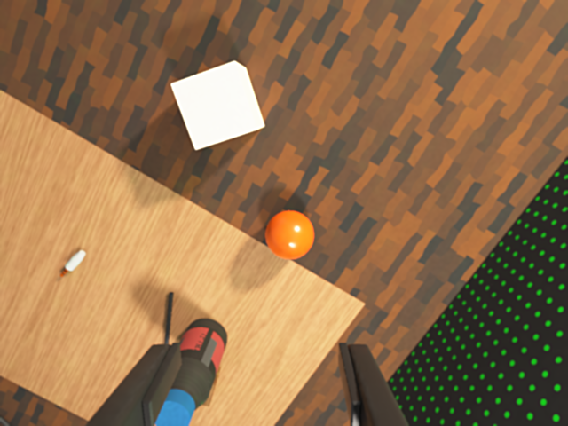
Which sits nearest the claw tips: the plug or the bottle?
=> the bottle
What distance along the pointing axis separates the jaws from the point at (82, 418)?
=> 25.9 cm
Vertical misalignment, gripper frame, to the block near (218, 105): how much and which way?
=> 8.1 cm up
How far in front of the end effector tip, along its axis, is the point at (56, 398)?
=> 25.9 cm
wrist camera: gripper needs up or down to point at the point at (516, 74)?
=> up
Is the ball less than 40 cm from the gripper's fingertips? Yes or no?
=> yes
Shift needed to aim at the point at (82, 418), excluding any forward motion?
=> 22.5 cm left, 26.0 cm down
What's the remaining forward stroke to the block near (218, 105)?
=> 19.1 cm
